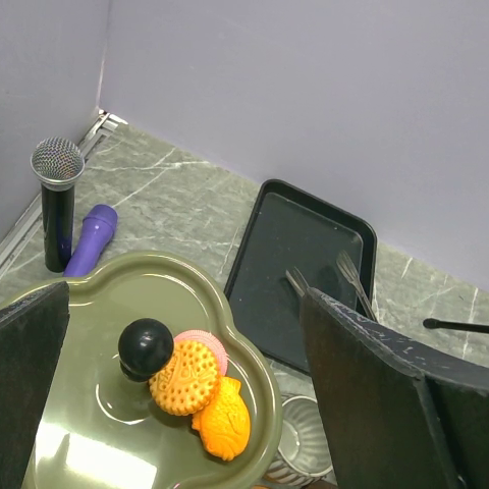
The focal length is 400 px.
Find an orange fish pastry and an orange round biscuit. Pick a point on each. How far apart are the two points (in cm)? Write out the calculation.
Orange fish pastry: pixel (222, 423), depth ≈ 24.9 cm
Orange round biscuit: pixel (183, 387), depth ≈ 24.8 cm
Gap in the image plane ≈ 3.3 cm
Depth gap = 24.9 − 24.8 = 0.1 cm
Total distance = √(gap in the image plane² + depth gap²) = √(3.3² + 0.1²) = 3.3 cm
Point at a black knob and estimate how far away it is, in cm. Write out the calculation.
Pixel: (145, 340)
Edge pixels: (122, 369), (165, 326)
Size in pixels = √((165 − 122)² + (369 − 326)²) = 61 px
Physical size ≈ 3.2 cm
Depth = focal length × physical size ÷ size in pixels = 400 × 3.2 ÷ 61 = 21.0 cm
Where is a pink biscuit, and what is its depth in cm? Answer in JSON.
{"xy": [195, 335], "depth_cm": 28.8}
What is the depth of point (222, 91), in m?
0.661
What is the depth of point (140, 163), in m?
0.712
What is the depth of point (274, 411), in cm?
26.9
